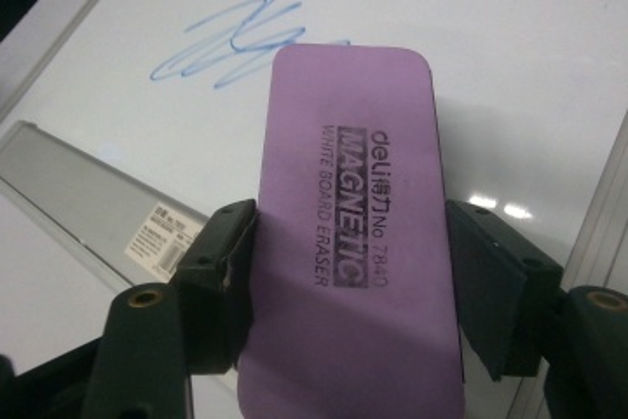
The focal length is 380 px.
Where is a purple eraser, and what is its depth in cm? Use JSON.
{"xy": [351, 355], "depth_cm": 8.2}
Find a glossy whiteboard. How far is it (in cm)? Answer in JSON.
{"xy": [149, 91], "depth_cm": 25.8}
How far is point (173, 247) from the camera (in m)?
0.187
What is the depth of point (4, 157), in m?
0.304
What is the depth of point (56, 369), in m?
0.059
